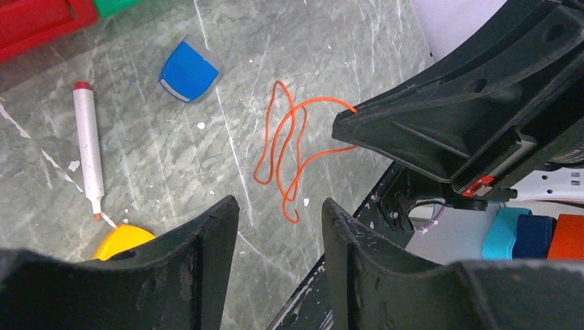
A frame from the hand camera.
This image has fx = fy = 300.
**Assuming x increases rightward, does the yellow block at (128, 236) have a smaller x-coordinate than the image's centre pixel?**
yes

**For the yellow block at (128, 236) to switch to the other side of the gripper, must it move right or left in the camera's view?**
right

**If a hook dragged the red bin at (37, 20) horizontally until it reached the nearer side edge of the picture, would it move right or left?**
left

**Would the NumPy slice img[:, img.shape[1] // 2:] include the part of the red bin at (37, 20)?**
no

